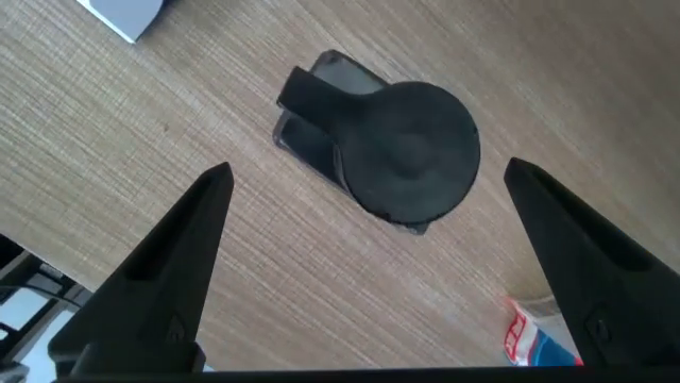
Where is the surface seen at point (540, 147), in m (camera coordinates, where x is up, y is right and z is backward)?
(0.028, 0.131, -0.227)

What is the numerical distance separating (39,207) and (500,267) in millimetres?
284

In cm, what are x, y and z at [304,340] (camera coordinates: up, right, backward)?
(-9.8, -2.3, -22.5)

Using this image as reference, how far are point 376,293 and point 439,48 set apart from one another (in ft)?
0.517

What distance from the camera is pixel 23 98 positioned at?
181 mm

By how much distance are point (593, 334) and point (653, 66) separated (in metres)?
0.242

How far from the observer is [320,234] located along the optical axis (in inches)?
8.46

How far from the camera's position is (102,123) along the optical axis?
188mm

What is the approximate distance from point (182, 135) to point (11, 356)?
649 mm

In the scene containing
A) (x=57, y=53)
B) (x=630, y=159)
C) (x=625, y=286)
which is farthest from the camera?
(x=630, y=159)

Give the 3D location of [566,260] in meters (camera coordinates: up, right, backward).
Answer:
(-0.018, 0.057, -0.087)

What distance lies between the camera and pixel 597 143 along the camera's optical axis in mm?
232

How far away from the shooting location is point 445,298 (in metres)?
0.235

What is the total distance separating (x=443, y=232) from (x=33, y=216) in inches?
9.51

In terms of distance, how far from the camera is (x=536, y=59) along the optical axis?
21.7 cm

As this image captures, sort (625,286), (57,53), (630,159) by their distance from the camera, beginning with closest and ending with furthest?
1. (625,286)
2. (57,53)
3. (630,159)

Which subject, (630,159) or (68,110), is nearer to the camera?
(68,110)

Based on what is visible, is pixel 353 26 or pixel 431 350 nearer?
pixel 353 26

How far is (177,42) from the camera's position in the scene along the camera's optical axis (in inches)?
7.37

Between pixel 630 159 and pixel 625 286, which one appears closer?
pixel 625 286

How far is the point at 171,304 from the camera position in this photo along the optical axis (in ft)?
0.248

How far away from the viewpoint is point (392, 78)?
0.677ft

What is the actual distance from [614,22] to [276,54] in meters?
0.215
